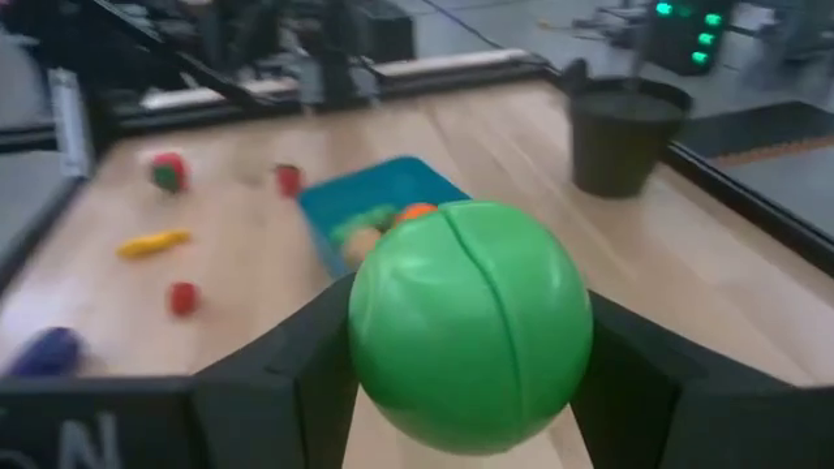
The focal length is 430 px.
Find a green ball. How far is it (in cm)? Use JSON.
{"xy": [473, 321], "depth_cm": 7.0}
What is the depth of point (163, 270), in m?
0.423
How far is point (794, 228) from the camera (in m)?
0.395
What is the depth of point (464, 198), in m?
0.373
